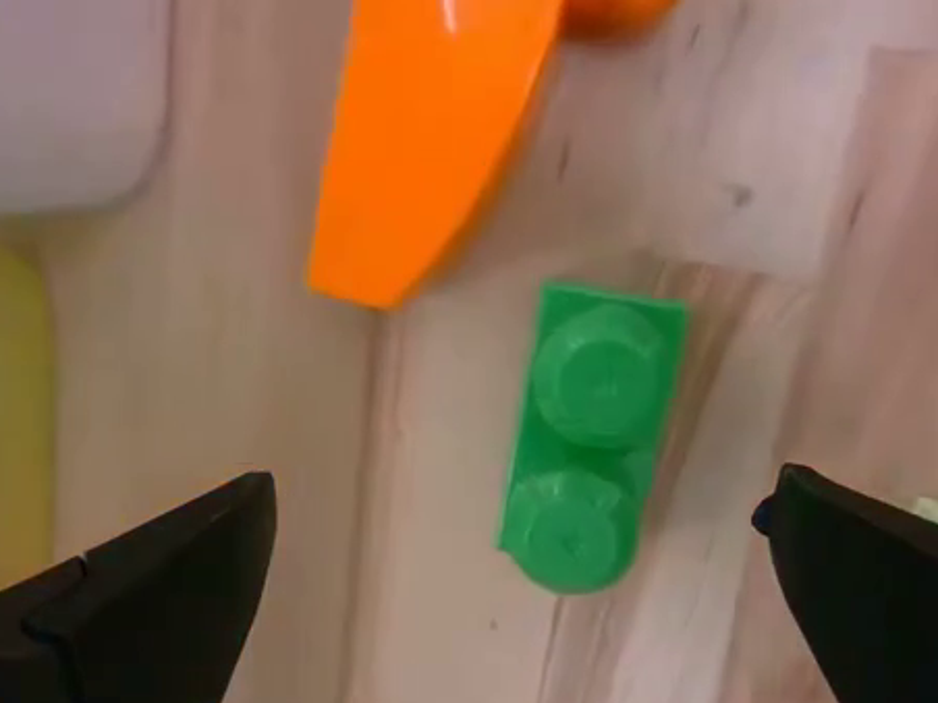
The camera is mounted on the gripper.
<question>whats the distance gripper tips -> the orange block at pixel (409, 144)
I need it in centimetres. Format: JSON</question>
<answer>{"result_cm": 6.9}</answer>
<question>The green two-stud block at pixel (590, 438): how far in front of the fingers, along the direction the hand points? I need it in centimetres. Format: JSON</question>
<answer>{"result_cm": 2.0}</answer>
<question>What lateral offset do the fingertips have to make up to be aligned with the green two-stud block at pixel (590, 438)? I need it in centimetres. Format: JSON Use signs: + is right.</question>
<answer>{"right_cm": 1.5}</answer>
